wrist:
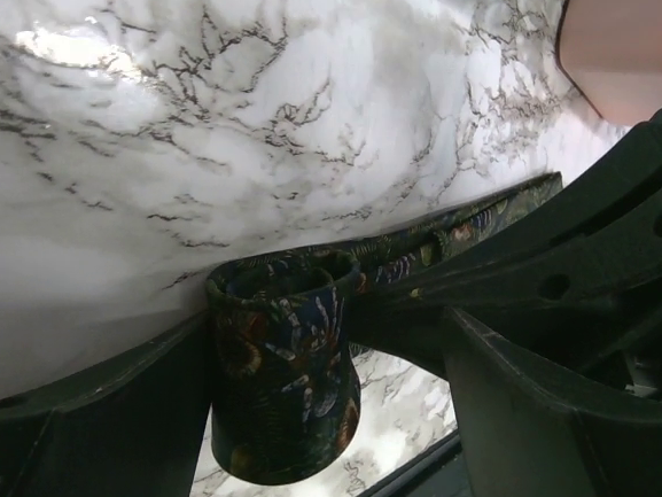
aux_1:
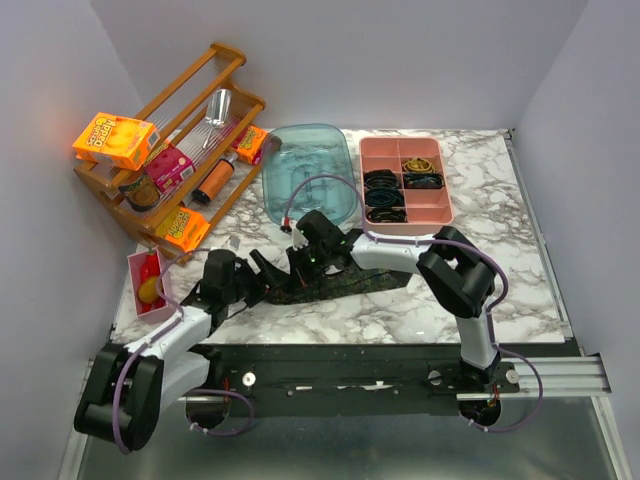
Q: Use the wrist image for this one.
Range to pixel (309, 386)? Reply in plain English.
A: The scene depth at pixel (309, 386) is 0.136 m.
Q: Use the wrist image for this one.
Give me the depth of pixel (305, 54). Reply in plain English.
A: In camera coordinates, pixel (305, 54) has a depth of 0.154 m.
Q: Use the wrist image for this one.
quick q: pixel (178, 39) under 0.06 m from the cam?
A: No.
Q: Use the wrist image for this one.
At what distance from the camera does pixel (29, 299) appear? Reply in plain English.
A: Along the camera's viewing axis, pixel (29, 299) is 0.111 m out.
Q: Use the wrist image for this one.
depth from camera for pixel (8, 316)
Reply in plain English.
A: The camera's distance to pixel (8, 316) comes out to 0.109 m.
